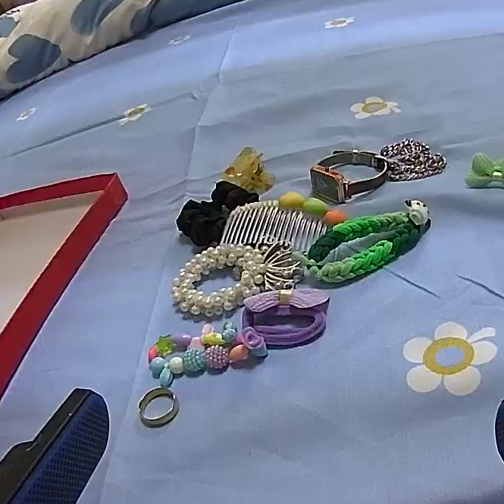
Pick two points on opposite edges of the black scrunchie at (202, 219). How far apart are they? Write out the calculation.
Real size: about 5.4 cm
Edge pixels: (189, 238), (235, 185)
Apparent size = sqrt((235 - 189)^2 + (238 - 185)^2) = 70 px
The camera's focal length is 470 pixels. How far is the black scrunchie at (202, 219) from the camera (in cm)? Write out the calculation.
Distance from the camera = focal length * real size / apparent size = 470 * 5.4 / 70 = 36.3 cm
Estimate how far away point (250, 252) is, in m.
0.304
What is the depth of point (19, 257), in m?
0.406
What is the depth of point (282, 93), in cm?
50.9
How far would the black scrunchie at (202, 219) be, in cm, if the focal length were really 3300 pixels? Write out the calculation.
Distance from the camera = focal length * real size / apparent size = 3300 * 5.4 / 70 = 254.6 cm
